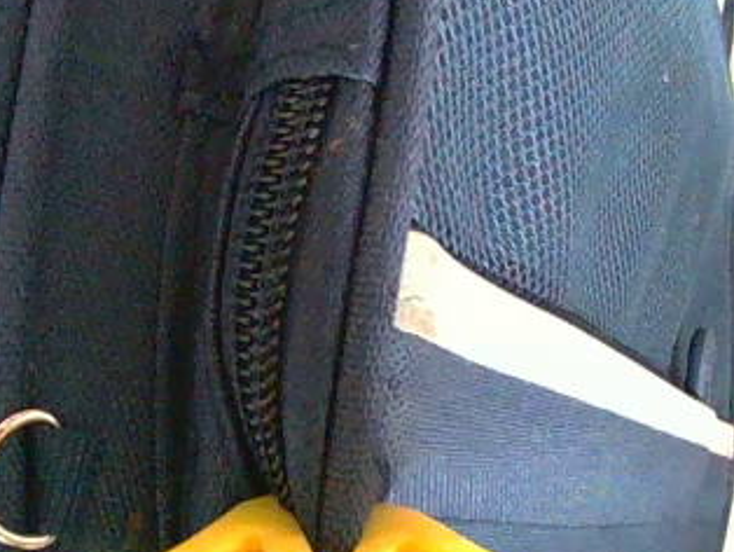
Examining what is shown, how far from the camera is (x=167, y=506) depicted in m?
0.10

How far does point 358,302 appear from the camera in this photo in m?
0.08

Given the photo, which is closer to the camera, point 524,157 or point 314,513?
point 314,513

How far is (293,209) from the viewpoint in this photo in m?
0.09

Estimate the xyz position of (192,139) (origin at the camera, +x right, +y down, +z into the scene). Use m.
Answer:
(-0.019, -0.015, 0.099)

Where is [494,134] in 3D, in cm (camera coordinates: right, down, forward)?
(1.5, -1.7, 11.0)

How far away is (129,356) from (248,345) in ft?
0.06

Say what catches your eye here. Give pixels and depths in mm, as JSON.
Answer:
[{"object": "zip track", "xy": [262, 260], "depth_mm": 88}]

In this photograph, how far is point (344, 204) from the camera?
0.277ft

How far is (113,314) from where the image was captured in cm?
10.1

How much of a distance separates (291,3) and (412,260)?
0.095 ft

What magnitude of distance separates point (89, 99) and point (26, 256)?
0.02 m

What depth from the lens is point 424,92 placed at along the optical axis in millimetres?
86

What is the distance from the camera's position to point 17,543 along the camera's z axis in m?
0.10

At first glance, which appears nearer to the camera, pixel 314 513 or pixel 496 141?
pixel 314 513

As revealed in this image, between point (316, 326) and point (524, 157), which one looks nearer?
point (316, 326)

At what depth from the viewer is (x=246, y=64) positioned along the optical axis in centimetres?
9.5
